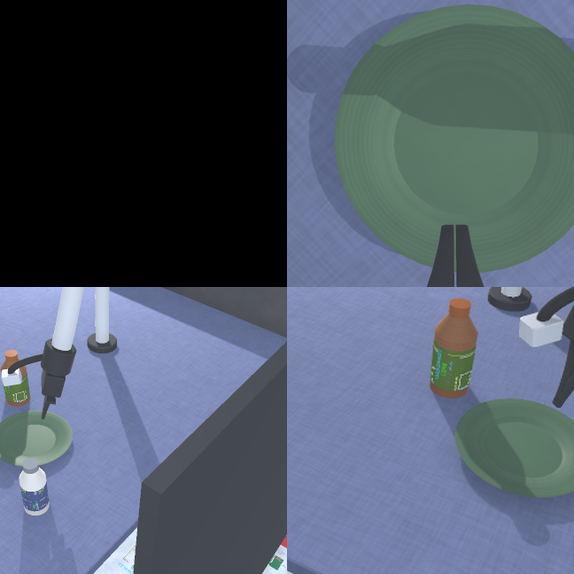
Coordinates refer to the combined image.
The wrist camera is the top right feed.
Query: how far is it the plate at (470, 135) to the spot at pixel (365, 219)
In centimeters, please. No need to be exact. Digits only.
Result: 10
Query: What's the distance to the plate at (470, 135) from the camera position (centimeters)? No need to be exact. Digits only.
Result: 17
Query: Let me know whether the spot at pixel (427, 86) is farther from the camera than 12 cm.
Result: yes
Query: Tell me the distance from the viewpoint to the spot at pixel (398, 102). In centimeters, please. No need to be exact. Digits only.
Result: 17
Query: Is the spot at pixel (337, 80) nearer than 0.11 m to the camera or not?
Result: no
